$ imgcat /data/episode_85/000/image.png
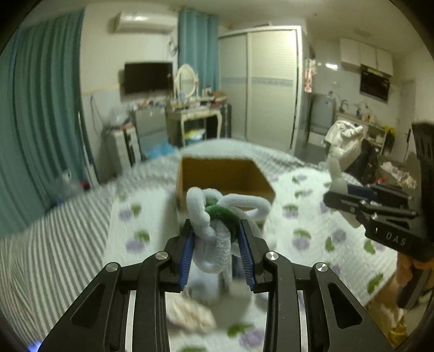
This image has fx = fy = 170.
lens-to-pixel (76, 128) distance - 134.5 cm
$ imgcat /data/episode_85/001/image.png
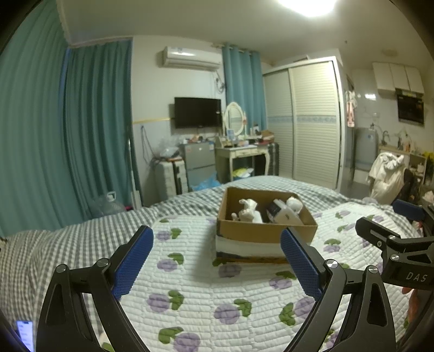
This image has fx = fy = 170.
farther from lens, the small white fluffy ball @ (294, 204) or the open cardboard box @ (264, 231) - the small white fluffy ball
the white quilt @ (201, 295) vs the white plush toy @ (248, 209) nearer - the white quilt
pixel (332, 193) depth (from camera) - 58.9 cm
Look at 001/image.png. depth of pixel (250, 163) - 270.8 cm
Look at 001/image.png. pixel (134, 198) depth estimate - 184.0 cm
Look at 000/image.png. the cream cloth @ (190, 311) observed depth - 20.3 cm
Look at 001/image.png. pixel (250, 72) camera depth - 239.6 cm
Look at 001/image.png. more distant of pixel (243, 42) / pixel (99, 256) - pixel (243, 42)
